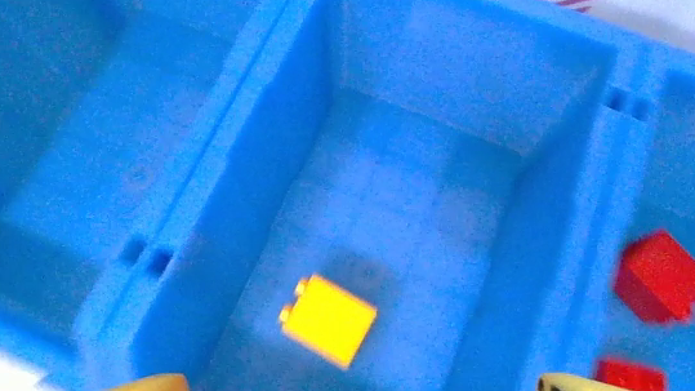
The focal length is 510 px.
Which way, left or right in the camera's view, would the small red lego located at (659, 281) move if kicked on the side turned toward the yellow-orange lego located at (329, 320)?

Right

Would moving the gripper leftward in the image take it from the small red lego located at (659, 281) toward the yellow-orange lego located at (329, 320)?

Yes

